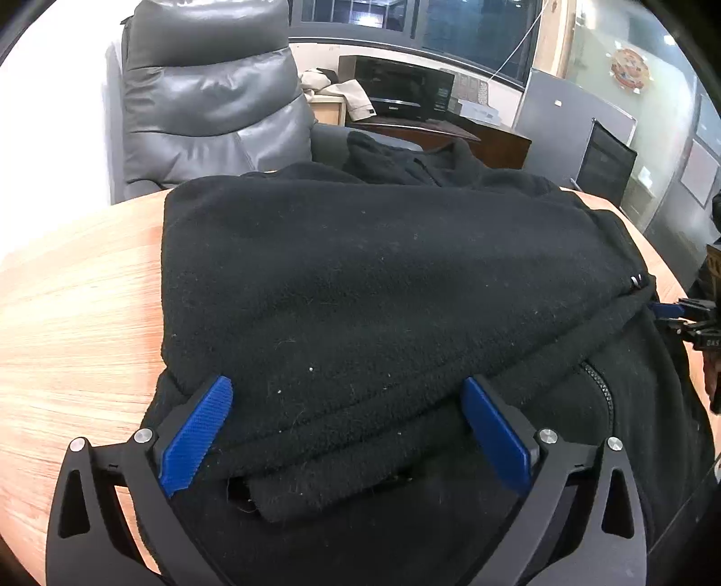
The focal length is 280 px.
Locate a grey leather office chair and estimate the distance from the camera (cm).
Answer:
[207, 104], 53.2 cm

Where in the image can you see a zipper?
(603, 389)

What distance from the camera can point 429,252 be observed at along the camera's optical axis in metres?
0.136

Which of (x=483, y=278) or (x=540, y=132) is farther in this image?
(x=540, y=132)

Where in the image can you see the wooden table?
(72, 325)

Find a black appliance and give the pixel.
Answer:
(405, 90)

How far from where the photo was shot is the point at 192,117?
1.717 ft

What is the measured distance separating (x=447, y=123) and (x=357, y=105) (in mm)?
609

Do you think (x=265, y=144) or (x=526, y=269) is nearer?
(x=526, y=269)

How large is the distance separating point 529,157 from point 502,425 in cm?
223.0

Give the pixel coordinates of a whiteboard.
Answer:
(568, 117)

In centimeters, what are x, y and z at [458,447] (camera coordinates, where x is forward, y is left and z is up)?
(9.4, -4.4, -6.0)

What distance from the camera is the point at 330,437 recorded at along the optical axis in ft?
0.283

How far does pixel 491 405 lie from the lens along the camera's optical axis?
0.263 feet

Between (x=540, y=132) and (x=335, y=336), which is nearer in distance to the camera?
(x=335, y=336)

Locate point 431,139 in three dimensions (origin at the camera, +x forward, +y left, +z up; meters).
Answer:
(1.058, -0.375, 0.708)

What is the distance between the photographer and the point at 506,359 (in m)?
0.108

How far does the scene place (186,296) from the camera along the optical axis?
0.111m

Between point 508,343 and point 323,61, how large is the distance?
1.575 meters

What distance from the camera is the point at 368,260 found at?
0.127 meters

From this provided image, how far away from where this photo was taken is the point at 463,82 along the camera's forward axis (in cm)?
122.5

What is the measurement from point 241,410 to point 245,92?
2.741ft

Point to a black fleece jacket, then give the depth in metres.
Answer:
(370, 288), 0.121 metres
